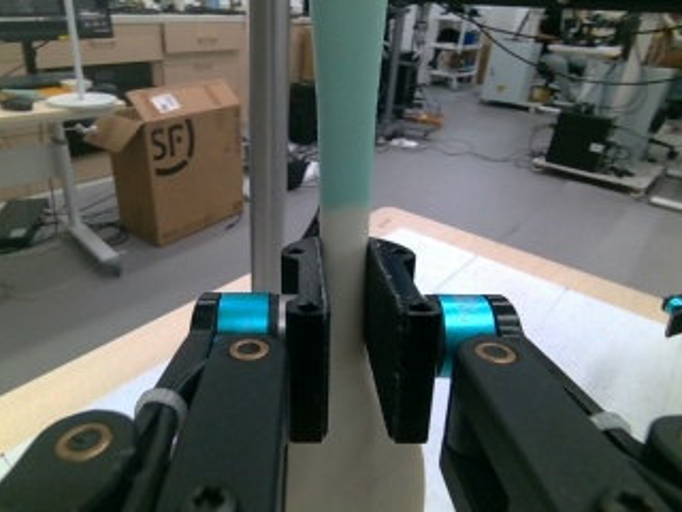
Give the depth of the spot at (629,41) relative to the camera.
I'd estimate 3.022 m.

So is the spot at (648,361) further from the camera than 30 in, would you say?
No.

